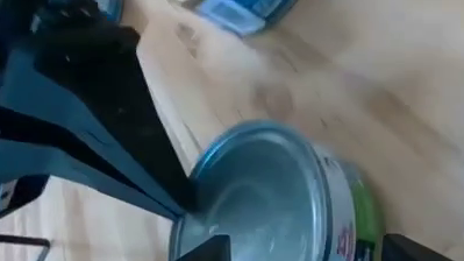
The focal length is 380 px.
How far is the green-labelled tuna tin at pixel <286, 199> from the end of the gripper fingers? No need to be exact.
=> Roughly 2 centimeters
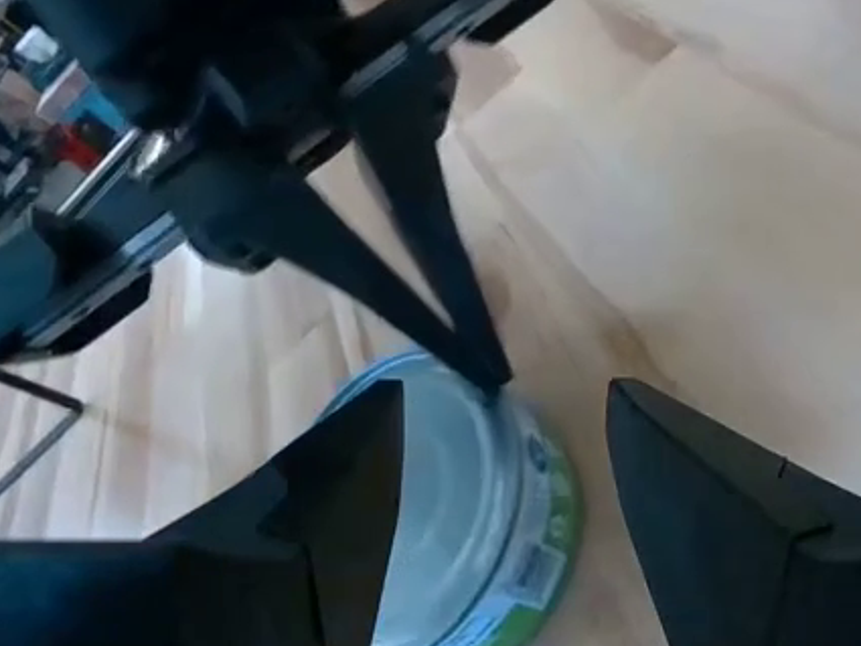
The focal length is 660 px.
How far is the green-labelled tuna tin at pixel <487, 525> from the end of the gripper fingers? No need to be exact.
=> Roughly 5 centimeters
